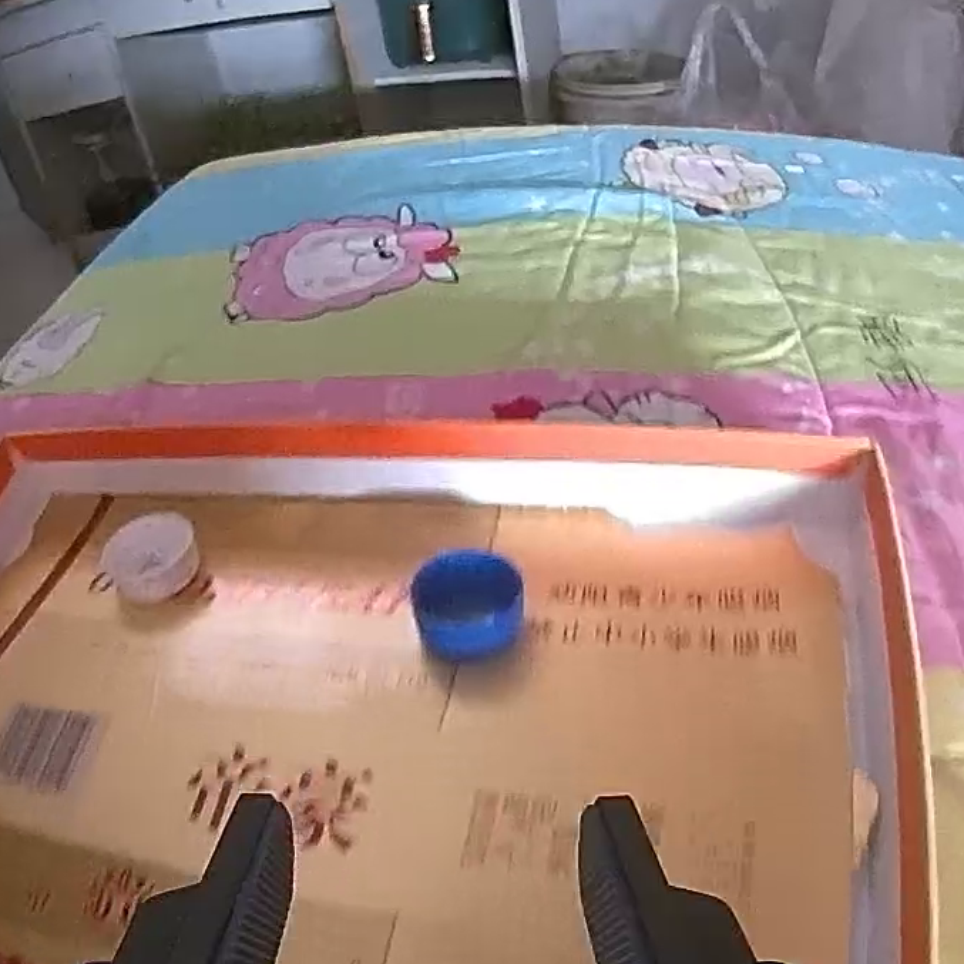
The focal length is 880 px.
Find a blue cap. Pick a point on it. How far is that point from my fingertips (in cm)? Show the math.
Where the fingertips would meet: pixel (449, 833), depth ≈ 12.9 cm
Blue cap: pixel (462, 595), depth ≈ 23.4 cm
Forward = object depth − fingertip depth = 23.4 − 12.9 = 10.5 cm
Right of the fingertips ≈ 0.4 cm
Down from the fingertips ≈ -3.5 cm
Straight-line distance = √(forward² + right² + down²) = √(10.5² + 0.4² + (-3.5)²) = 11.1 cm
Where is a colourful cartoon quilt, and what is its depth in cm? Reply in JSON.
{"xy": [477, 274], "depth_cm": 37.8}
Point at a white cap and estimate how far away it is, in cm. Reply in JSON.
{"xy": [154, 557], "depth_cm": 26.9}
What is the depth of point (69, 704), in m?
0.240
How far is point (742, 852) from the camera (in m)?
0.187
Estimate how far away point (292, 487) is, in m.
0.287
